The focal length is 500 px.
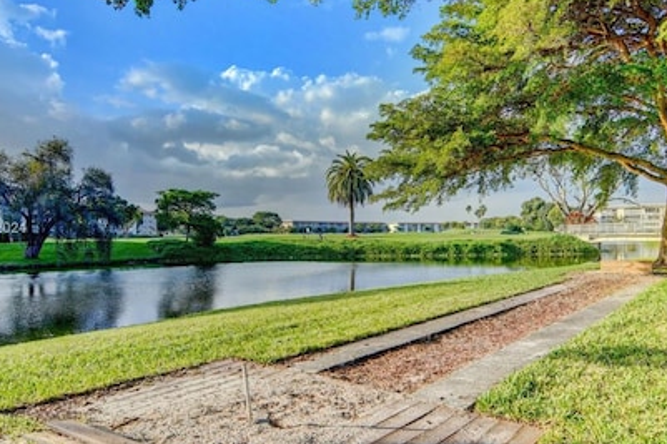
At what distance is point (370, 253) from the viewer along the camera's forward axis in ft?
125

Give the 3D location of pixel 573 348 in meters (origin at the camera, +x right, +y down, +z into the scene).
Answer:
(2.60, 1.37, 5.35)

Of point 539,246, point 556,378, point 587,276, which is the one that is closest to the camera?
point 556,378

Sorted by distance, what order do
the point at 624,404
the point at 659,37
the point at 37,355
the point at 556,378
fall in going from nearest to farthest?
the point at 624,404 < the point at 556,378 < the point at 37,355 < the point at 659,37

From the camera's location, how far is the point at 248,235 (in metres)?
56.0

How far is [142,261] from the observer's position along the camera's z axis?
3147cm

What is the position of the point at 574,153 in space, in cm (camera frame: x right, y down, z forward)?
(685, -192, 1409)

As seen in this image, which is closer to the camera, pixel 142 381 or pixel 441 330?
pixel 142 381

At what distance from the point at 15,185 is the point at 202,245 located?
1298 cm

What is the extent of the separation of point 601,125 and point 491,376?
33.7 feet

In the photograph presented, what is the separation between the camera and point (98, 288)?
18788mm

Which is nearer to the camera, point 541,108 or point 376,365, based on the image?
point 376,365

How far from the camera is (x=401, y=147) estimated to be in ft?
42.4

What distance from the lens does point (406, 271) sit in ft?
81.1

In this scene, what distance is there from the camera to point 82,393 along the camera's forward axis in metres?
4.19

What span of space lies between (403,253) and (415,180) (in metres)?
23.9

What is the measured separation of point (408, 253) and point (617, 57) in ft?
81.1

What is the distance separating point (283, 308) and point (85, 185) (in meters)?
25.1

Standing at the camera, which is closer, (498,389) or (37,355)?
(498,389)

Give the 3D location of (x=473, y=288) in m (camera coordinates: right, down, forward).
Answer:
(3.30, 1.58, 11.72)

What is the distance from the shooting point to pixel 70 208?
29.3m

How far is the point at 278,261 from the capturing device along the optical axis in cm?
3545

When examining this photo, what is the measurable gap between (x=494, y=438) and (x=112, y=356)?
434cm
